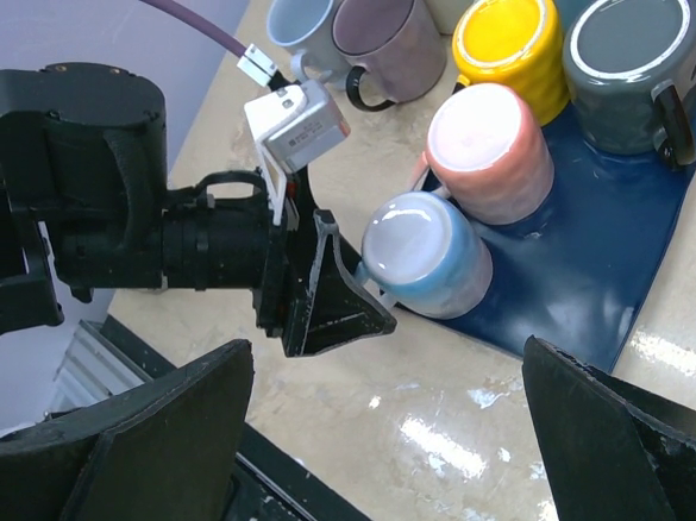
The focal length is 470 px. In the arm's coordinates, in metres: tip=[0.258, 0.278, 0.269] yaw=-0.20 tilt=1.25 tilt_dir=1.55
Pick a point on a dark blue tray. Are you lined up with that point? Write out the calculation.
Dark blue tray: pixel (595, 262)
Spot straight below the gripper: (547, 408)
Offset right in the picture ≈ 0.049 m
Offset up in the picture ≈ 0.109 m
Picture right, in the arm's axes = (cos(yaw), sin(yaw)) = (cos(-0.20), sin(-0.20)) = (0.980, -0.199)
Picture up, in the arm's axes = (-sin(yaw), cos(yaw)) = (0.199, 0.980)
Move = offset right * picture right + offset up * picture up = 0.049 * (0.980, -0.199) + 0.109 * (0.199, 0.980) = (0.070, 0.097) m
New position = tip + move = (0.258, 0.278) + (0.070, 0.097) = (0.328, 0.375) m
Length of the move = sqrt(0.070^2 + 0.097^2) = 0.120 m
Lined up (within 0.02 m)? 0.120 >= 0.02, so no
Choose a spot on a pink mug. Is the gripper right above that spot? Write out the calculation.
Pink mug: pixel (490, 149)
Spot straight below the gripper: (547, 408)
Offset right in the picture ≈ -0.001 m
Offset up in the picture ≈ 0.172 m
Picture right, in the arm's axes = (cos(yaw), sin(yaw)) = (cos(-0.20), sin(-0.20)) = (0.980, -0.199)
Picture up, in the arm's axes = (-sin(yaw), cos(yaw)) = (0.199, 0.980)
Move = offset right * picture right + offset up * picture up = -0.001 * (0.980, -0.199) + 0.172 * (0.199, 0.980) = (0.033, 0.169) m
New position = tip + move = (0.258, 0.278) + (0.033, 0.169) = (0.291, 0.447) m
Length of the move = sqrt(0.033^2 + 0.169^2) = 0.172 m
Lined up (within 0.02 m)? 0.172 >= 0.02, so no
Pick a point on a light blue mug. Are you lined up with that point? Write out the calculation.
Light blue mug: pixel (428, 256)
Spot straight below the gripper: (547, 408)
Offset right in the picture ≈ -0.053 m
Offset up in the picture ≈ 0.101 m
Picture right, in the arm's axes = (cos(yaw), sin(yaw)) = (cos(-0.20), sin(-0.20)) = (0.980, -0.199)
Picture up, in the arm's axes = (-sin(yaw), cos(yaw)) = (0.199, 0.980)
Move = offset right * picture right + offset up * picture up = -0.053 * (0.980, -0.199) + 0.101 * (0.199, 0.980) = (-0.032, 0.110) m
New position = tip + move = (0.258, 0.278) + (-0.032, 0.110) = (0.226, 0.388) m
Length of the move = sqrt((-0.032)^2 + 0.110^2) = 0.115 m
Lined up (within 0.02 m)? 0.115 >= 0.02, so no
